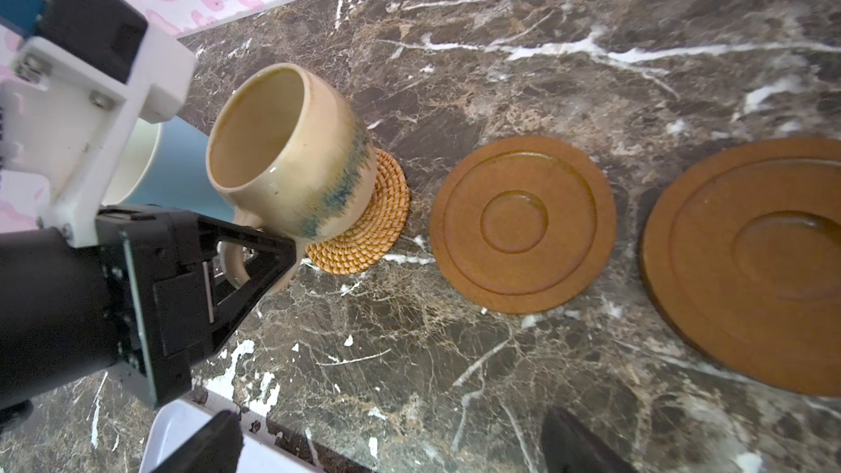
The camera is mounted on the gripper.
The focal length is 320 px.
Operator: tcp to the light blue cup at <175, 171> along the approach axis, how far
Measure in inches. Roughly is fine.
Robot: 7
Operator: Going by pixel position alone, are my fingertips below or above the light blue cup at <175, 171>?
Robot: below
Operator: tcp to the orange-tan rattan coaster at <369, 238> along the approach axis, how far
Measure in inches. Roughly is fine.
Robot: 7
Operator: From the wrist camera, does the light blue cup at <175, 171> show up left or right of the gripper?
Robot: left
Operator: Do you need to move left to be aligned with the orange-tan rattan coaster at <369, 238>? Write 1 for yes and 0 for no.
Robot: 1
